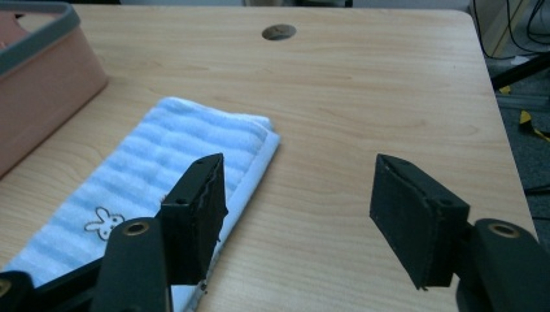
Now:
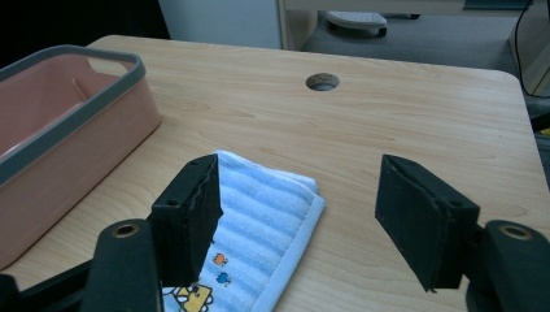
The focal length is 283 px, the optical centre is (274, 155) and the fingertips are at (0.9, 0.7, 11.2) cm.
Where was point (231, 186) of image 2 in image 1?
[180, 130]
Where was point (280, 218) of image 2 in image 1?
[232, 155]
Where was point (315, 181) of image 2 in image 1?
[270, 119]
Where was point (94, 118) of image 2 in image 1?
[18, 69]
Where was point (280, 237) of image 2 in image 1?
[232, 172]
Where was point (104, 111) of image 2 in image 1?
[31, 61]
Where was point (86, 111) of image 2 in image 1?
[7, 58]
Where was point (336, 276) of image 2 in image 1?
[292, 206]
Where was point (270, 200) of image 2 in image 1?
[221, 140]
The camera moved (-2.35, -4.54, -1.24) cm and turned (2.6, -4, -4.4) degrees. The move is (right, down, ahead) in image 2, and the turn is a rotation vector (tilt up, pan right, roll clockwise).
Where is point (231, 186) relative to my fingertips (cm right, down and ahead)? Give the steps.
In image 1: (180, 130)
Lens distortion: small
With the camera's turn undone = (180, 130) rotated by (-2.6, 4, 4.4) degrees = (203, 137)
Disparity in y = 137 - 186 = -49 px
Pixels from centre = 137 - 155 = -18 px
Depth = (focal length · move down - pixels from centre · move ahead) / disparity = (283 · (-4.54) - (-18) · (-1.24)) / (-49) = (-1284.82 - 22.32) / (-49) = -1307.14 / (-49) = 26.7 cm
Right of the camera = (x - centre x) · depth / focal length = (231 - 274) · 26.7 / 283 = -4.1 cm
Down from the camera = (y - centre y) · depth / focal length = (186 - 155) · 26.7 / 283 = 2.9 cm
Offset = (right, down, depth) - fingertips = (-4.1, 2.9, 26.7) - (0.9, 0.7, 11.2) = (-5.0, 2.2, 15.5) cm
Between the fingers? no
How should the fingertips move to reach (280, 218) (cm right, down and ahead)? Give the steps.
In image 1: (232, 155)
Lens distortion: small
With the camera's turn undone = (232, 155) rotated by (-2.6, 4, 4.4) degrees = (252, 165)
Disparity in y = 165 - 218 = -53 px
Pixels from centre = 165 - 155 = 10 px
Depth = (focal length · move down - pixels from centre · move ahead) / disparity = (283 · (-4.54) - 10 · (-1.24)) / (-53) = (-1284.82 - (-12.4)) / (-53) = -1272.42 / (-53) = 24.0 cm
Right of the camera = (x - centre x) · depth / focal length = (280 - 274) · 24.0 / 283 = 0.5 cm
Down from the camera = (y - centre y) · depth / focal length = (218 - 155) · 24.0 / 283 = 5.3 cm
Offset = (right, down, depth) - fingertips = (0.5, 5.3, 24.0) - (0.9, 0.7, 11.2) = (-0.4, 4.6, 12.8) cm
Between the fingers? no
